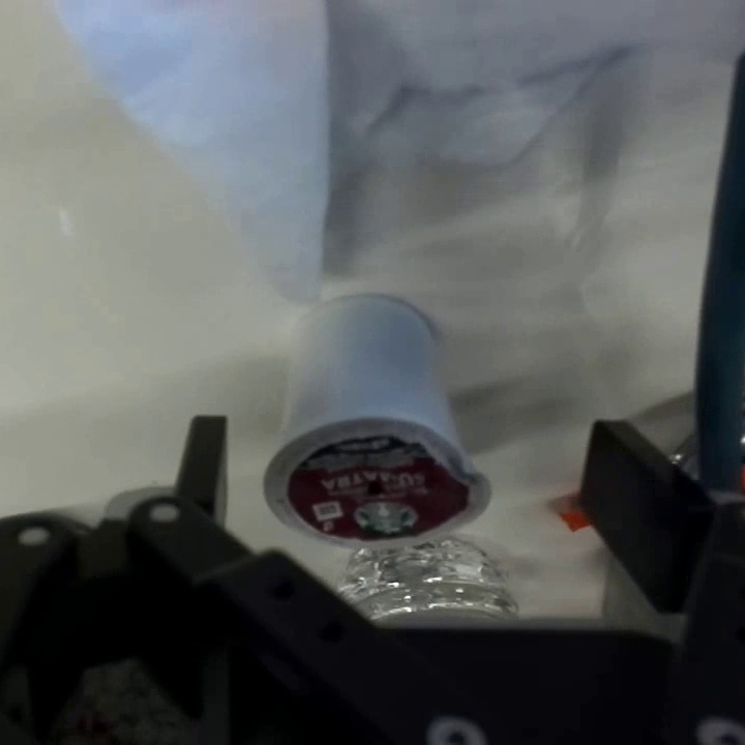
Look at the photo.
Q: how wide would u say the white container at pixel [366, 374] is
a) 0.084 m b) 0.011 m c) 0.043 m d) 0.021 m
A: c)
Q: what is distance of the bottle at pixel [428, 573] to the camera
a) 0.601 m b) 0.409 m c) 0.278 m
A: c)
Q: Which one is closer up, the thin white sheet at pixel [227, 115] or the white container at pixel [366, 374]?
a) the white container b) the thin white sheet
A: b)
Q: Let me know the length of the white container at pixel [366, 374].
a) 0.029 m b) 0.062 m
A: b)
